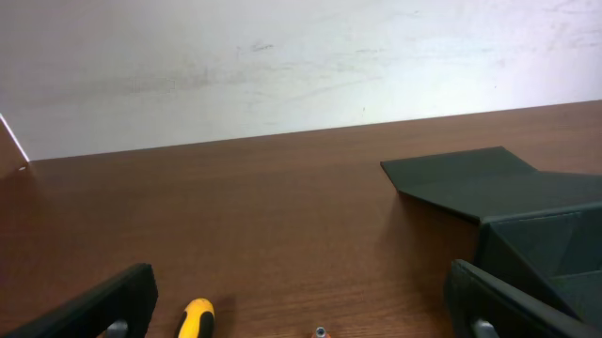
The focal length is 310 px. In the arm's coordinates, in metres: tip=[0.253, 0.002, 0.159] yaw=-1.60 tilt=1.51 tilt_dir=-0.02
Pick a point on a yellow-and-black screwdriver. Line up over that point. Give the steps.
Yellow-and-black screwdriver: pixel (197, 318)
Where the gripper would land: below the picture
Gap right in the picture ≈ -0.096 m
Gap up in the picture ≈ 0.084 m
Picture right, in the arm's axes = (cos(yaw), sin(yaw)) = (cos(-1.60), sin(-1.60)) = (-0.029, -1.000)
Picture up, in the arm's axes = (-sin(yaw), cos(yaw)) = (1.000, -0.029)
Move = gap right × picture right + gap up × picture up = -0.096 × (-0.029, -1.000) + 0.084 × (1.000, -0.029) = (0.087, 0.094) m
Target = tip + move = (0.253, 0.002) + (0.087, 0.094) = (0.340, 0.096) m
Distance to move = √(0.087² + 0.094²) = 0.128 m
Lined up to begin with (within 0.02 m)? 0.128 ≥ 0.02, so no
